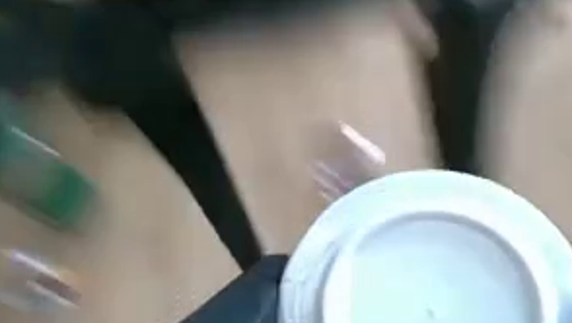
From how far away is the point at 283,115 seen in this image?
53.5cm

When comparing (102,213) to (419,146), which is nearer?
(419,146)

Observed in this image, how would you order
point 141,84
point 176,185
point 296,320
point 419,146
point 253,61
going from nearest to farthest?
point 296,320 < point 141,84 < point 419,146 < point 176,185 < point 253,61

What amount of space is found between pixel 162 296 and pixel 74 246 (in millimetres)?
95

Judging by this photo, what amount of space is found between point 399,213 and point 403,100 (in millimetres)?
431

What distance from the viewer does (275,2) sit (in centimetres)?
17.8

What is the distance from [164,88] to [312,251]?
0.091 meters

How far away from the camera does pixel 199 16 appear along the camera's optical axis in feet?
0.597

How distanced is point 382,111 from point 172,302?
21.9 cm

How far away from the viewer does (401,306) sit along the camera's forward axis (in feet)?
0.273

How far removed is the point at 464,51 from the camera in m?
0.181

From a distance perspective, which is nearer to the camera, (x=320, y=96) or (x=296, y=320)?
(x=296, y=320)

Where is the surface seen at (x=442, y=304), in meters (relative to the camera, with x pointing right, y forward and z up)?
(0.021, 0.083, -0.019)

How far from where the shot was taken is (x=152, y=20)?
0.570 ft

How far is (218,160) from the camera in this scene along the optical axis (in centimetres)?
18.1

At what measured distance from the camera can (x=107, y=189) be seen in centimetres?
54.8

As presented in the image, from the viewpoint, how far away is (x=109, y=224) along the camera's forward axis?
0.528 metres

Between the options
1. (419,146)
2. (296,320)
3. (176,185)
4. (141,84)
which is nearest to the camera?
(296,320)

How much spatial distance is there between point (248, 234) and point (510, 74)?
1.219 ft

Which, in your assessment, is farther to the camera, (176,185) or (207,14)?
(176,185)

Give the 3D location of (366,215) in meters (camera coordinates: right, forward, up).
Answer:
(0.012, 0.091, -0.008)

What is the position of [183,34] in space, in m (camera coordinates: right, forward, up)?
(-0.028, 0.180, 0.035)
